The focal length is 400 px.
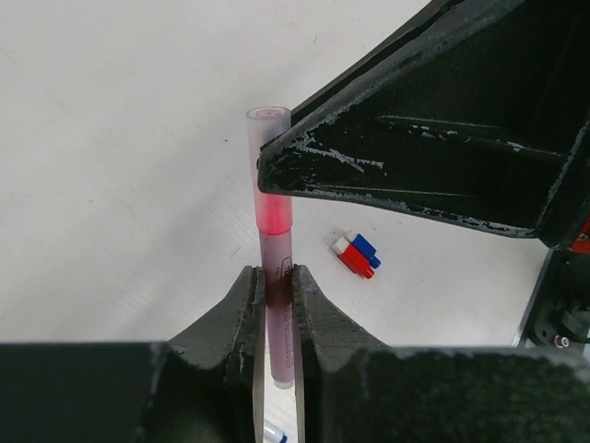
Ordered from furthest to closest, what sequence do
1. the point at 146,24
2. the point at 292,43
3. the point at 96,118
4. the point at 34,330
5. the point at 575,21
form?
1. the point at 292,43
2. the point at 146,24
3. the point at 96,118
4. the point at 34,330
5. the point at 575,21

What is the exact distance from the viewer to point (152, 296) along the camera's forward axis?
282 mm

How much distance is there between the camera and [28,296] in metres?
0.252

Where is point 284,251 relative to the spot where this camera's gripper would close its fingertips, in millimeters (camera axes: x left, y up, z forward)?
(-2, 9, -10)

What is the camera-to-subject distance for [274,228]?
13.4cm

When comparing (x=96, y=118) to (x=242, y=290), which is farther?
(x=96, y=118)

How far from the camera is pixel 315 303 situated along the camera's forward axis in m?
0.106

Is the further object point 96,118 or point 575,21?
point 96,118

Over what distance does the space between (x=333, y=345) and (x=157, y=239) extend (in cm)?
24.2

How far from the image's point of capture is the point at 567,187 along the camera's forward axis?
0.356 ft

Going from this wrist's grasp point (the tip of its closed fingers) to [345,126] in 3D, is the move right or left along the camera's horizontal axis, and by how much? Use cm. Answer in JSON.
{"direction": "right", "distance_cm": 2.0}

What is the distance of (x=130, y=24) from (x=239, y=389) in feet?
1.151

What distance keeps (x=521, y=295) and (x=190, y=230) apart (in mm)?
349

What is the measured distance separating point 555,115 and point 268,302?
0.107 metres

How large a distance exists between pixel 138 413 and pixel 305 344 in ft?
0.169

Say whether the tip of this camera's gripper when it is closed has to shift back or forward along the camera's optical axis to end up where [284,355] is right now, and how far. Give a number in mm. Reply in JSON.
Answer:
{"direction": "forward", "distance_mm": 20}

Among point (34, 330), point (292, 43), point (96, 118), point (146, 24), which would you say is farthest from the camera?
point (292, 43)

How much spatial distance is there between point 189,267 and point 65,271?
83mm

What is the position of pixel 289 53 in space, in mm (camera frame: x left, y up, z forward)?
(5, 163, 388)

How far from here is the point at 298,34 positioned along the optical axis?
39.8 cm

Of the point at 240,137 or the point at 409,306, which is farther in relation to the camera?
the point at 409,306

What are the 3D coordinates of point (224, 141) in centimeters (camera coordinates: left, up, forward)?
(5.9, 6.7, 33.6)

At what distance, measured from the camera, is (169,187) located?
0.307 meters

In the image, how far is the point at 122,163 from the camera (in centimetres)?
29.8

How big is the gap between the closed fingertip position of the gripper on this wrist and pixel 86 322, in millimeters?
181

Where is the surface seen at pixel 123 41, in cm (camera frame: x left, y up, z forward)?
(14.1, 14.7, 32.4)

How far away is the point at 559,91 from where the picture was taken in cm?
10.6
